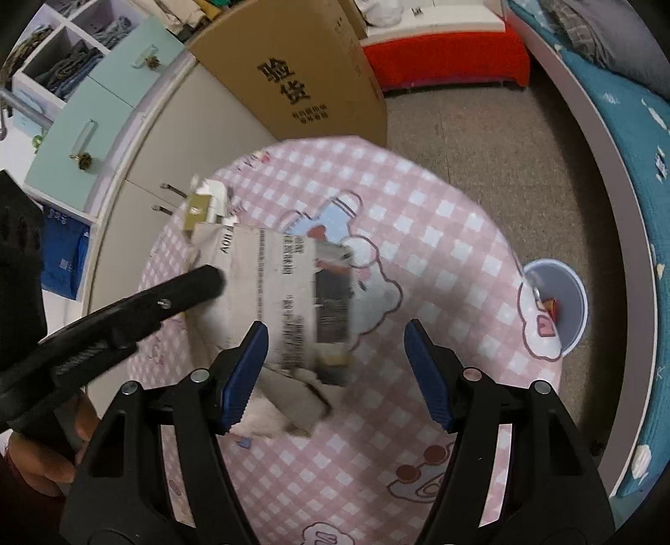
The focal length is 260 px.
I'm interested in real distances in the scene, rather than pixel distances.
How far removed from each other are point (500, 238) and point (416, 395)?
0.120 m

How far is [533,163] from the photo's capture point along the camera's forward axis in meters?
0.757

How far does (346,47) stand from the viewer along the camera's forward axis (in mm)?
652

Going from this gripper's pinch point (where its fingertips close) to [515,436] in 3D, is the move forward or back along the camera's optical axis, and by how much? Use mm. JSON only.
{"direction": "back", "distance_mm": 78}

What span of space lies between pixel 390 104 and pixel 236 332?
4.327 feet

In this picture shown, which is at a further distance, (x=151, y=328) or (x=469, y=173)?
(x=469, y=173)

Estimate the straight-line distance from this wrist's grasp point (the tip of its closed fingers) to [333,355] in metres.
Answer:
0.049

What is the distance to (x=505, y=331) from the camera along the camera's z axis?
13.5 centimetres

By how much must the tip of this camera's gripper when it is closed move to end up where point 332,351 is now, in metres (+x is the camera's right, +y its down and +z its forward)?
(-0.005, 0.026, 0.039)

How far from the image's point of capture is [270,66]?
65.3 centimetres

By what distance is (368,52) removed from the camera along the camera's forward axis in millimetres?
848

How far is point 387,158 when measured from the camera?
0.684 ft

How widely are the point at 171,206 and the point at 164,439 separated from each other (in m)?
0.615

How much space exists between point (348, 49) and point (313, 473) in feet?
3.313

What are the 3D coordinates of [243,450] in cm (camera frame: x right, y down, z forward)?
(-9.0, 18.3, 18.5)

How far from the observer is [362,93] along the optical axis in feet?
2.569

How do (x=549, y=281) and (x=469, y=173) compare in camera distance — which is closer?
(x=549, y=281)

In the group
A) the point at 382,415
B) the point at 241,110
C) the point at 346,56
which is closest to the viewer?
the point at 382,415

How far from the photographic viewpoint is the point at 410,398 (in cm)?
14.9

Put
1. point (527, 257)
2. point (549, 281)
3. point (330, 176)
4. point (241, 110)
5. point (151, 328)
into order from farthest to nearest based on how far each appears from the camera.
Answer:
point (241, 110) > point (527, 257) > point (549, 281) > point (330, 176) > point (151, 328)

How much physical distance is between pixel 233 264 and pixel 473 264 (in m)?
0.152

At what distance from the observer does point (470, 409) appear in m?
0.057

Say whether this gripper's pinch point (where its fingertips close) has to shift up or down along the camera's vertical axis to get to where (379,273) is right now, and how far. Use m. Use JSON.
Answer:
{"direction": "up", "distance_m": 0.026}

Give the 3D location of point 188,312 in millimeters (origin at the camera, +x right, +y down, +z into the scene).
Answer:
(-88, 31, 133)

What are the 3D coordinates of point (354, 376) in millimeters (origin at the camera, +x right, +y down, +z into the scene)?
(11, 83, 170)

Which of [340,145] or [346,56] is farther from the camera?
[346,56]

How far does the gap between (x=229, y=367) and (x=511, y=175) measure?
1.060 meters
